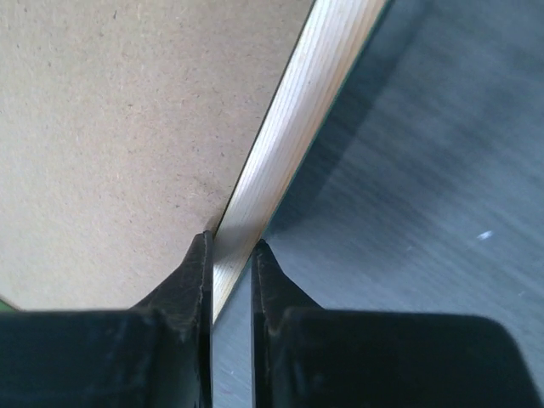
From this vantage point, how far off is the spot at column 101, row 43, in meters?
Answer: 0.130
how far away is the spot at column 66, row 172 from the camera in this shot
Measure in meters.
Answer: 0.171
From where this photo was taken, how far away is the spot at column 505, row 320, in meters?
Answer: 0.140
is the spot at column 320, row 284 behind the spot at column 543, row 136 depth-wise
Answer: Yep.
